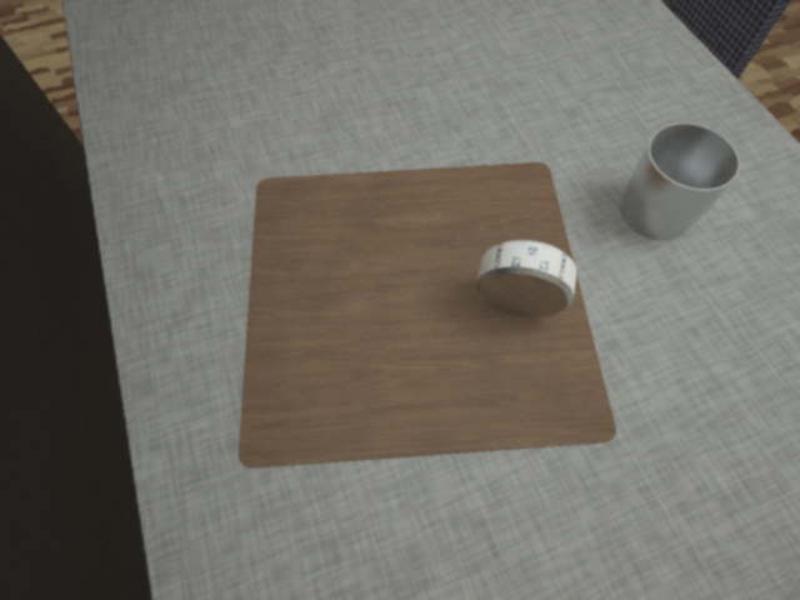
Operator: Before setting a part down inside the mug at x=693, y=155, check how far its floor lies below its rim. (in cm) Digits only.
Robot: 7.9
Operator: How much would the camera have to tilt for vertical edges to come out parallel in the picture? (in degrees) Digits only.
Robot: 63
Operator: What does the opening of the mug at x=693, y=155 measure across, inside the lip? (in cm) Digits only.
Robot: 7.8
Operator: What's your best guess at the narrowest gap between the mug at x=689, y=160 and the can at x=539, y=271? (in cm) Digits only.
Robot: 11.4
